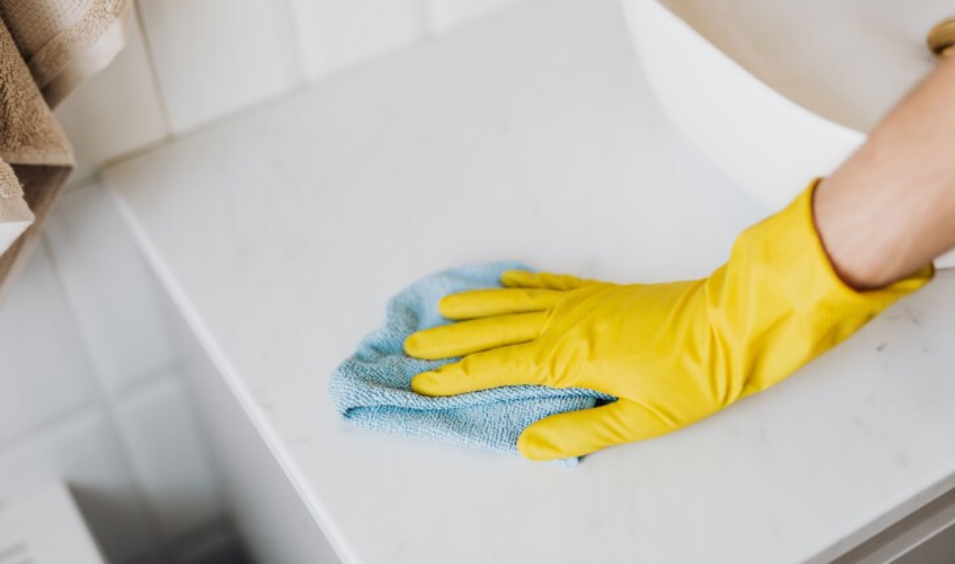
The blue microfiber cloth located at (440, 416) is at a depth of 81.9 cm.
In the real scene, the spot at pixel (415, 311) and the blue microfiber cloth located at (440, 416) are separated by 8.1 cm, point to point.
Of the yellow rubber glove located at (652, 335) and the spot at pixel (588, 148), the one nearer the lens is the yellow rubber glove located at (652, 335).
By my estimate, the spot at pixel (415, 311) is 87.8 cm from the camera.
